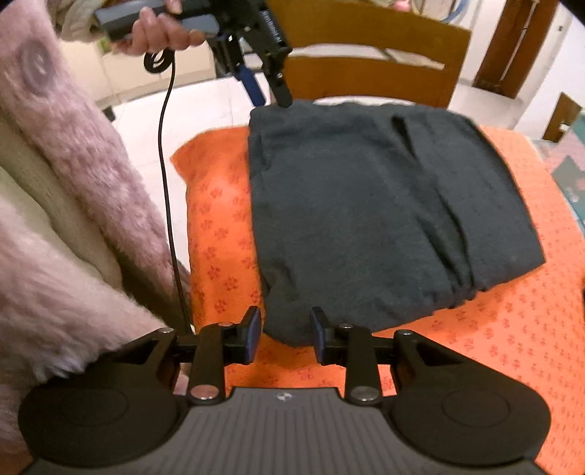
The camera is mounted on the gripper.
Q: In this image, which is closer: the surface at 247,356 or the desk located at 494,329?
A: the surface at 247,356
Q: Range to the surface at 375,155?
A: 10.8 inches
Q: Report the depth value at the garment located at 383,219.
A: 9.4 inches
